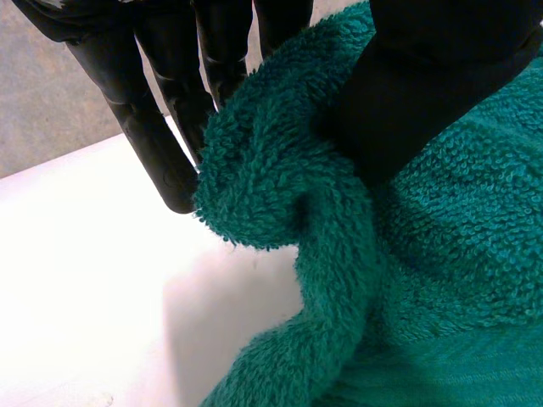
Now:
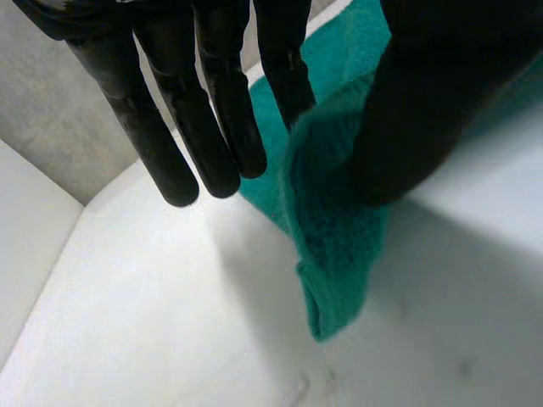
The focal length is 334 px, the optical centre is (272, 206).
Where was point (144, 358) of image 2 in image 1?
out of view
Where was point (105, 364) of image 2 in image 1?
out of view
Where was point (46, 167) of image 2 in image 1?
out of view
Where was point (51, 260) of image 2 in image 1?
out of view
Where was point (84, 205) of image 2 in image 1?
out of view
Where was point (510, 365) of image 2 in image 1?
out of view
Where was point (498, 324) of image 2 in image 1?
out of view
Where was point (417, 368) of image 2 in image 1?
out of view
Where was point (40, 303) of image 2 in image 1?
out of view
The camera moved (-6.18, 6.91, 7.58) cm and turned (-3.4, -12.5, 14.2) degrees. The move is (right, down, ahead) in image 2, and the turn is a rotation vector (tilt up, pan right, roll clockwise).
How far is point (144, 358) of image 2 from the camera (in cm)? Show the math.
Same point in image 1: out of view, so can't triangulate
Depth ~ 18.0 cm
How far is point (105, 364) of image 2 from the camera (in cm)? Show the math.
Same point in image 1: out of view, so can't triangulate
Depth ~ 20.1 cm
